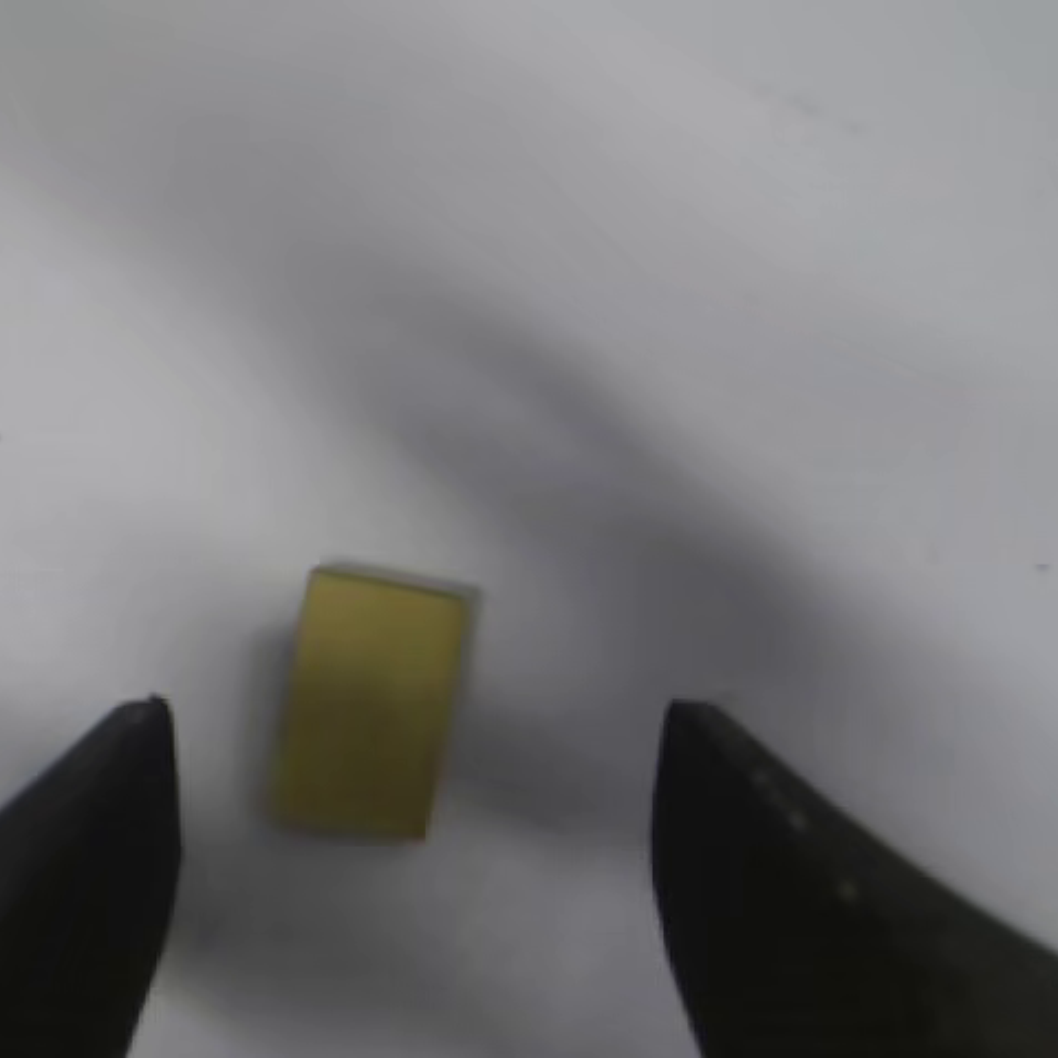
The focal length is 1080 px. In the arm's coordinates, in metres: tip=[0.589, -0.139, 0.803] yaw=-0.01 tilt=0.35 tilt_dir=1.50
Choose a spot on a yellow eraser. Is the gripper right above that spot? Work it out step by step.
Yellow eraser: pixel (382, 638)
Where the gripper would land: (409, 763)
Gap right in the image ≈ -0.003 m
Gap up in the image ≈ 0.016 m
Image right, in the arm's axes = (cos(yaw), sin(yaw)) = (cos(-0.01), sin(-0.01)) = (1.000, -0.010)
Image up, in the arm's axes = (-sin(yaw), cos(yaw)) = (0.010, 1.000)
Move = gap right · image right + gap up · image up = -0.003 · (1.000, -0.010) + 0.016 · (0.010, 1.000) = (-0.003, 0.016) m
Goal = tip + move = (0.589, -0.139) + (-0.003, 0.016) = (0.586, -0.123) m
Distance to move = √((-0.003)² + 0.016²) = 0.016 m
Lined up (within 0.02 m)? 0.016 < 0.02, so yes
